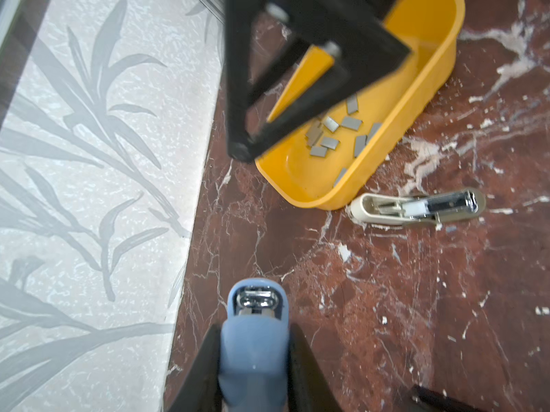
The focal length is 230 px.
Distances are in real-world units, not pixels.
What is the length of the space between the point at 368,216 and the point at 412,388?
155mm

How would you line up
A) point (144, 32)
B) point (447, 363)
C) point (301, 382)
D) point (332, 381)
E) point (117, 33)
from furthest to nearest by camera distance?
point (144, 32), point (117, 33), point (332, 381), point (447, 363), point (301, 382)

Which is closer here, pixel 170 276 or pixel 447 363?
pixel 447 363

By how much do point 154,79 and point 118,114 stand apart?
127mm

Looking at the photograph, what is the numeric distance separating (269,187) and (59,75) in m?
0.431

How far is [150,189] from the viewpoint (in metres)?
0.506

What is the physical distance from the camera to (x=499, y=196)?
22.1 cm

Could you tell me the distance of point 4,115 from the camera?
1.110ft

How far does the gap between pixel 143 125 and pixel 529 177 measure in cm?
60.8

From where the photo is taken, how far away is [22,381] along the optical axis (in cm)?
34.0

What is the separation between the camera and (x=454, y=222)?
9.31 inches

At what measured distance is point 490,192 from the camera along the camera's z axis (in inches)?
8.90

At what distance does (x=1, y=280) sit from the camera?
32.8 cm

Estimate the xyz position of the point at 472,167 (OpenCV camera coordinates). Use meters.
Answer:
(0.188, -0.035, 0.238)

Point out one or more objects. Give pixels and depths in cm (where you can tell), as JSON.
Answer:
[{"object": "light blue stapler", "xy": [255, 339], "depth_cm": 7.7}, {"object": "yellow tray", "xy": [314, 199]}, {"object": "staples", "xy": [331, 123], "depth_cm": 34.3}]

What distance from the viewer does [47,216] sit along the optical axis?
373 millimetres

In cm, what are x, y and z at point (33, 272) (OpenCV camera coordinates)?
(-40.5, 10.5, 35.6)

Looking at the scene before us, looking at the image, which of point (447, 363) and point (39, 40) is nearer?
point (447, 363)
